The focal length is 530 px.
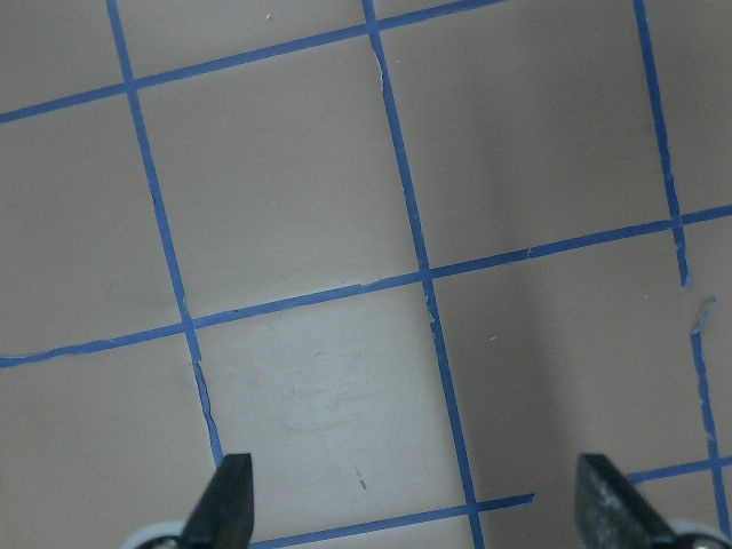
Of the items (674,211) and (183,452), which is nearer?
(674,211)

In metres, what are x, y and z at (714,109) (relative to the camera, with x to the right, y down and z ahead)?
(0.319, -0.153, 0.490)

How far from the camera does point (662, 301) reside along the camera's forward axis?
50.6cm

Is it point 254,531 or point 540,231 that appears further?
point 254,531

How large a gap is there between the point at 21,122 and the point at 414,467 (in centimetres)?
51.5

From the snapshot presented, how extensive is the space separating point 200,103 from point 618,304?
445mm

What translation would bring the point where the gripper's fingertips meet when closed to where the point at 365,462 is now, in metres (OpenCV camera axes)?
(-0.017, 0.131, 0.369)

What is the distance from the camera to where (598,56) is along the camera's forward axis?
49.0 centimetres

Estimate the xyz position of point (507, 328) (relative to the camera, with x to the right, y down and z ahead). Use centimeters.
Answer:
(13.2, 5.4, 51.3)

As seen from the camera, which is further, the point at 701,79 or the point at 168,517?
the point at 168,517

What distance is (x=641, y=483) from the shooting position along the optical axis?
0.52 m

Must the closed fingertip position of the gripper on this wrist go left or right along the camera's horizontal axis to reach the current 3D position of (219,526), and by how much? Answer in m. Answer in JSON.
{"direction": "left", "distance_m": 0.045}

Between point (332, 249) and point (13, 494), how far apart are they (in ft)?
1.38

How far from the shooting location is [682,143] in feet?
1.62

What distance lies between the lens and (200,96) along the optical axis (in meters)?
0.51

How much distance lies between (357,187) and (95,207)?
0.849 feet

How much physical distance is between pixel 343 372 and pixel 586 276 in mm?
252

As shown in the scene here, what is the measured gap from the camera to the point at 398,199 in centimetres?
50.7

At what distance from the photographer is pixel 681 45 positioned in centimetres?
48.6

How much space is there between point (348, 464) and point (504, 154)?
0.34 metres

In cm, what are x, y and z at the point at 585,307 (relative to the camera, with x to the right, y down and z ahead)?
(20.6, 3.2, 50.9)

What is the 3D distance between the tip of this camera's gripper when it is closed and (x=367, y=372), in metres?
0.36

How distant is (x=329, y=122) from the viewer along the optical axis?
504 millimetres

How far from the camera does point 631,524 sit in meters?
0.11

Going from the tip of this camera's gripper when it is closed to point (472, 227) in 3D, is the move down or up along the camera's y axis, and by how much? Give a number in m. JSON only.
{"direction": "up", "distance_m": 0.103}
